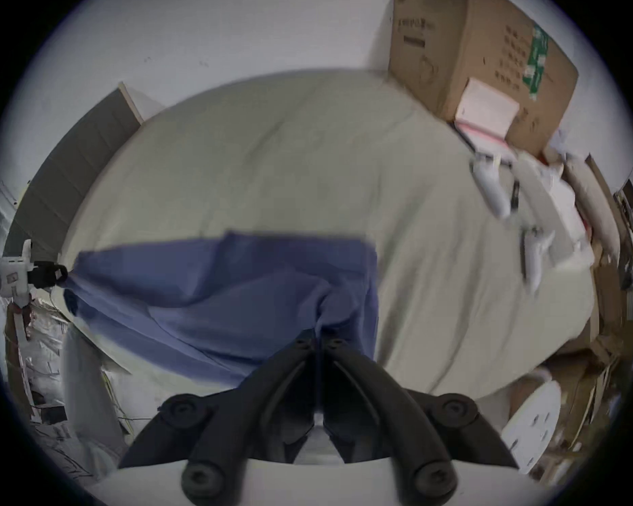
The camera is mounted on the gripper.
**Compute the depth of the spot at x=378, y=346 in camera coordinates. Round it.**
17 centimeters

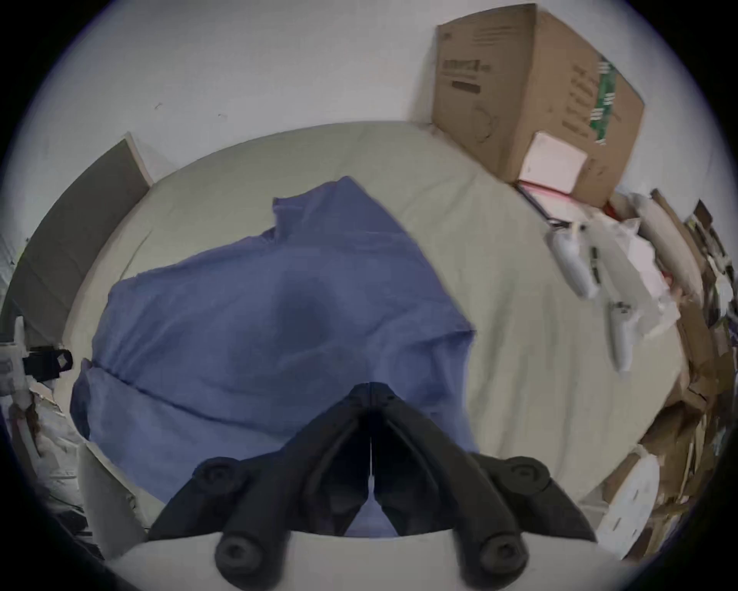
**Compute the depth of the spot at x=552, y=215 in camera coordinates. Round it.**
34 centimeters

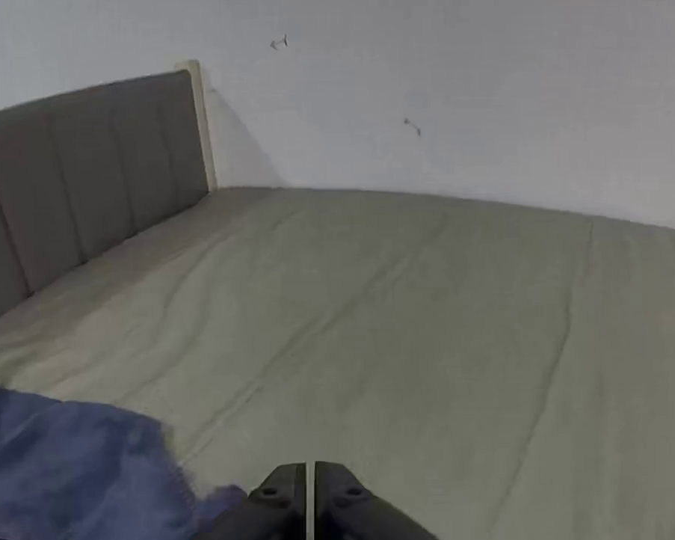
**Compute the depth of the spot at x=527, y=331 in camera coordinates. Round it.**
50 centimeters

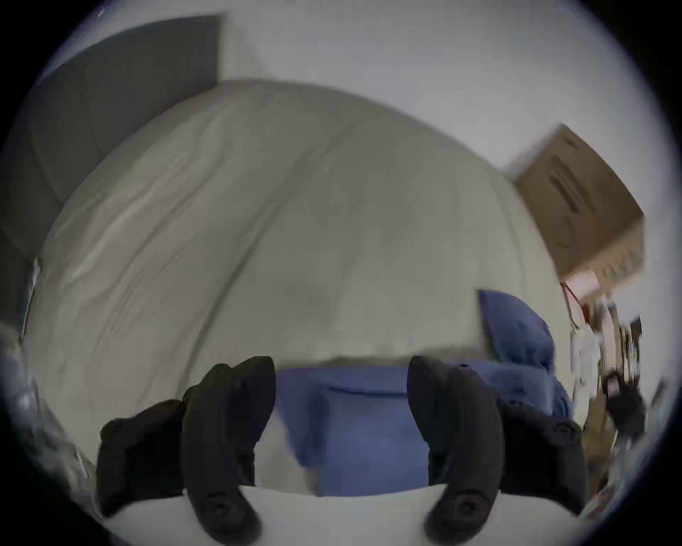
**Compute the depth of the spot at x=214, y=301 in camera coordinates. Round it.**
17 centimeters

